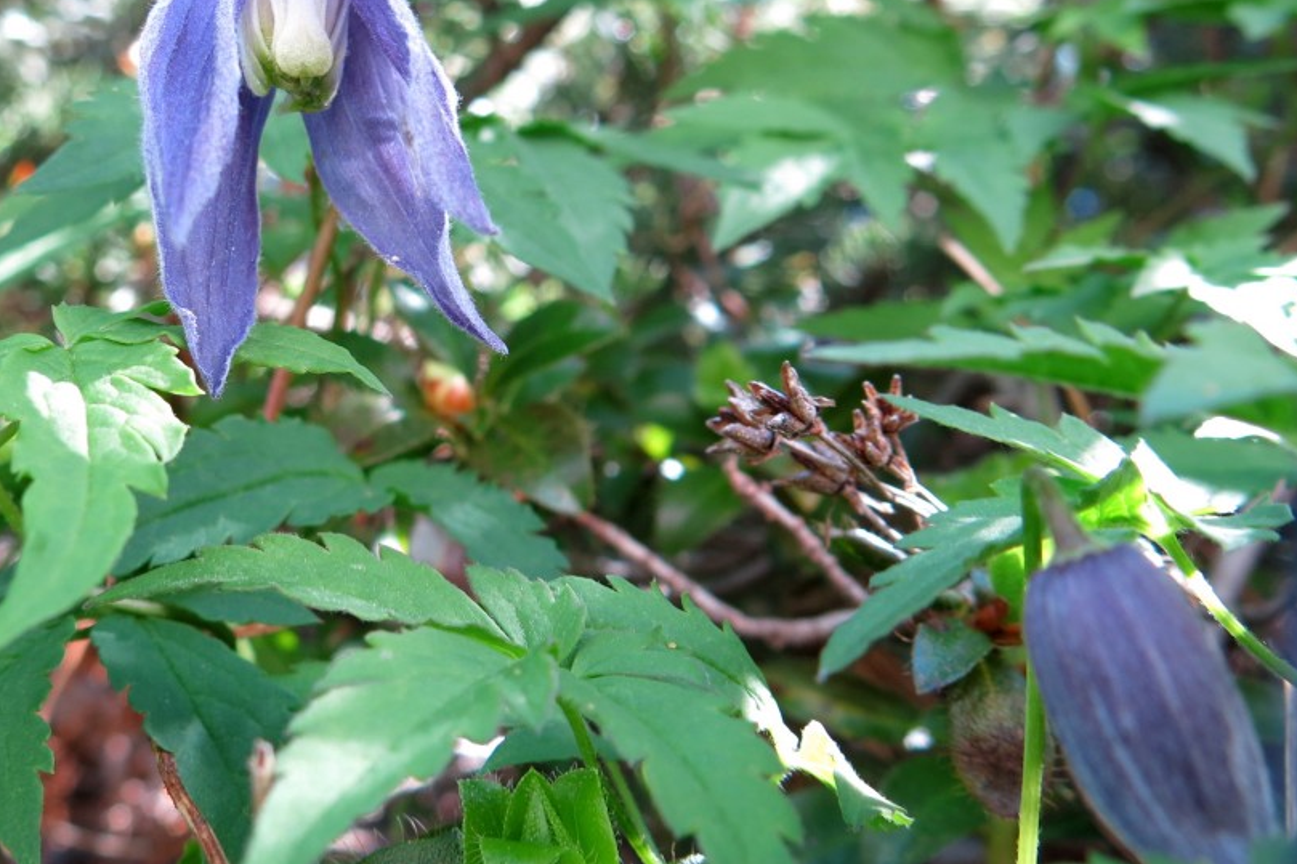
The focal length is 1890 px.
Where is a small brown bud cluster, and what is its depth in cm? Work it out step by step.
Location: (810, 436)
Edge pixels: (712, 417), (906, 454)
Span in pixels = √((906 - 712)² + (454 - 417)²) = 197 px
Actual span ≈ 2.0 cm
Distance from the camera = focal length · actual span / span in pixels = 1890 · 2.0 / 197 = 19.2 cm
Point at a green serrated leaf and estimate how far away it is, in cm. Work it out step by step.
Location: (318, 582)
Edge pixels: (100, 595), (501, 630)
Span in pixels = √((501 - 100)² + (630 - 595)²) = 403 px
Actual span ≈ 3.4 cm
Distance from the camera = focal length · actual span / span in pixels = 1890 · 3.4 / 403 = 15.9 cm
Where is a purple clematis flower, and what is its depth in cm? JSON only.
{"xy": [342, 100], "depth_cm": 19.3}
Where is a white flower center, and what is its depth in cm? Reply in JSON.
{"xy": [295, 24], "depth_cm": 18.0}
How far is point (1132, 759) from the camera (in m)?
0.14
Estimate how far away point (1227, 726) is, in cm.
14.4
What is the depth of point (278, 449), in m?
0.20
